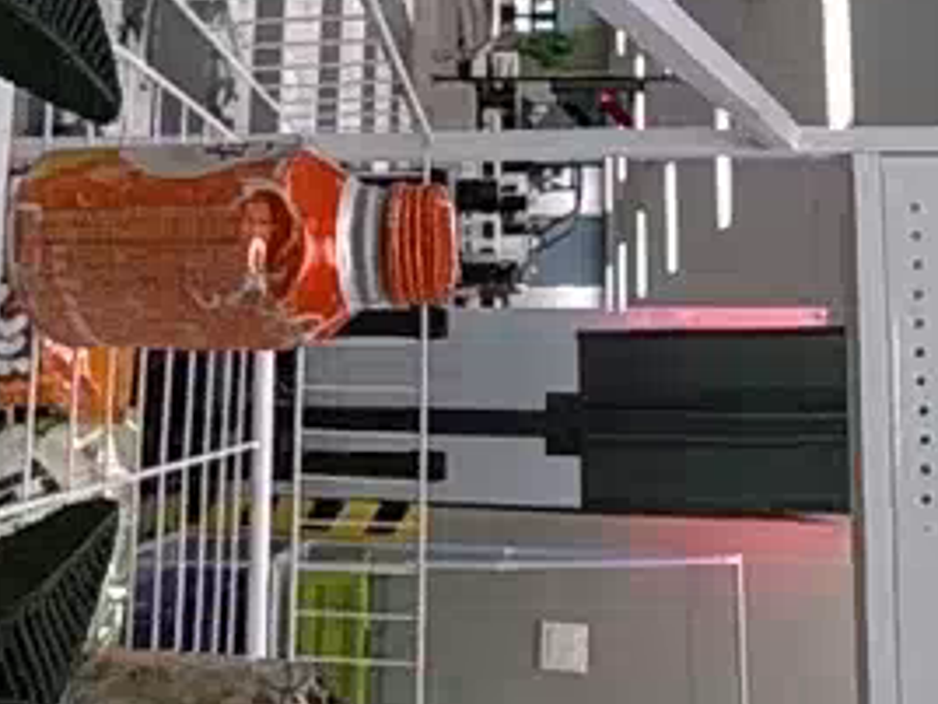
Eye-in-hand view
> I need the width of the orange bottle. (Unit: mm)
I'd say 59 mm.
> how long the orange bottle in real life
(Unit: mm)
I'd put the orange bottle at 129 mm.
